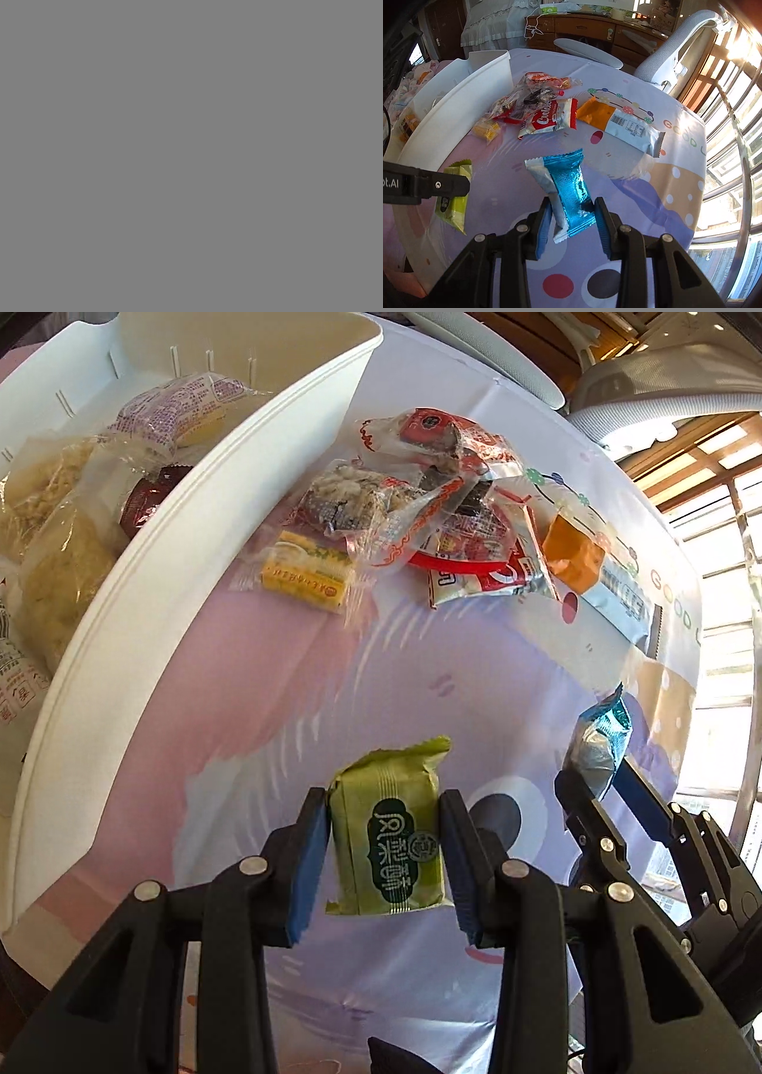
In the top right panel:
Prompt: Where along the depth axis is the white chair seen at (661, 57), counting from the camera? [cm] Just the number.
Response: 26.1

Prompt: Where along the depth axis is the blue-and-silver foil packet seen at (570, 190), counting from the camera? [cm] Just the number.
Response: 10.7

Prompt: Where along the depth axis is the red-and-white cookie bag seen at (548, 118), counting from the camera? [cm] Just the number.
Response: 18.2

Prompt: Where along the depth axis is the orange-and-white long packet seen at (620, 121), counting from the camera? [cm] Just the number.
Response: 18.7

Prompt: Where along the depth axis is the patterned tablecloth seen at (644, 201), counting from the camera? [cm] Just the number.
Response: 15.8

